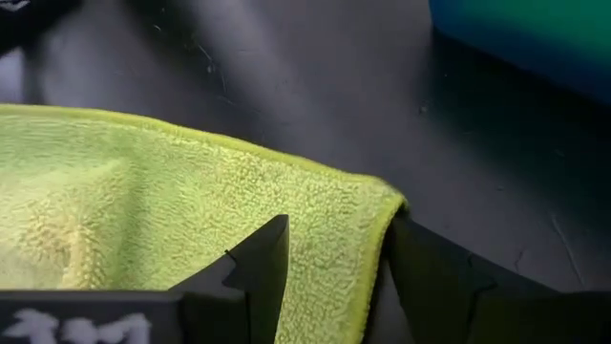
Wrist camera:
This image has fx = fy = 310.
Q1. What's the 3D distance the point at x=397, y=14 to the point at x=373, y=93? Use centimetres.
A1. ~5.1 centimetres

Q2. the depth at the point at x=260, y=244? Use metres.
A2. ~0.079 metres

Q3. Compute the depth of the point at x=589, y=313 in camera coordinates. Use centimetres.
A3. ~3.7 centimetres

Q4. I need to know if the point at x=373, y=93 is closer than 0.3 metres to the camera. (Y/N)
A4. Y

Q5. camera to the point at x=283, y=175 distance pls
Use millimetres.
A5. ~129 millimetres

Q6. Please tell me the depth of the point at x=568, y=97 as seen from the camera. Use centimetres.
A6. ~10.7 centimetres

